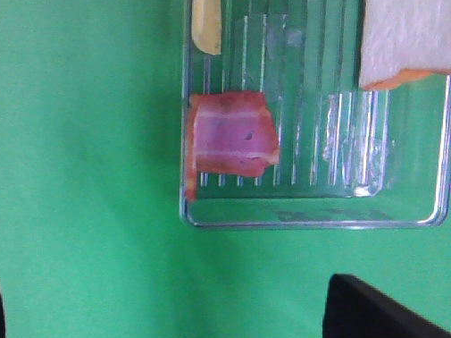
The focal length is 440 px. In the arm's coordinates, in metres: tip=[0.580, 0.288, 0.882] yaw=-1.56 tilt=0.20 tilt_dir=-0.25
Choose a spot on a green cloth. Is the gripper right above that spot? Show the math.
Green cloth: at (31, 109)
Where the gripper would land: (145, 203)
Gap right in the picture ≈ -0.066 m
Gap up in the picture ≈ 0.054 m
Picture right, in the arm's axes = (cos(yaw), sin(yaw)) = (cos(-1.56), sin(-1.56)) = (0.011, -1.000)
Picture up, in the arm's axes = (-sin(yaw), cos(yaw)) = (1.000, 0.011)
Move = gap right × picture right + gap up × picture up = -0.066 × (0.011, -1.000) + 0.054 × (1.000, 0.011) = (0.053, 0.067) m
New position = tip + move = (0.580, 0.288) + (0.053, 0.067) = (0.633, 0.355) m
Distance to move = √(0.053² + 0.067²) = 0.085 m
Lined up (within 0.02 m)? 0.085 ≥ 0.02, so no
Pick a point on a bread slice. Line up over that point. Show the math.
Bread slice: at (406, 38)
Where the gripper would land: (145, 203)
Gap right in the picture ≈ 0.125 m
Gap up in the picture ≈ 0.092 m
Picture right, in the arm's axes = (cos(yaw), sin(yaw)) = (cos(-1.56), sin(-1.56)) = (0.011, -1.000)
Picture up, in the arm's axes = (-sin(yaw), cos(yaw)) = (1.000, 0.011)
Move = gap right × picture right + gap up × picture up = 0.125 × (0.011, -1.000) + 0.092 × (1.000, 0.011) = (0.093, -0.124) m
New position = tip + move = (0.580, 0.288) + (0.093, -0.124) = (0.673, 0.164) m
Distance to move = √(0.093² + (-0.124)²) = 0.155 m
Lined up already (within 0.02 m)? 0.155 ≥ 0.02, so no
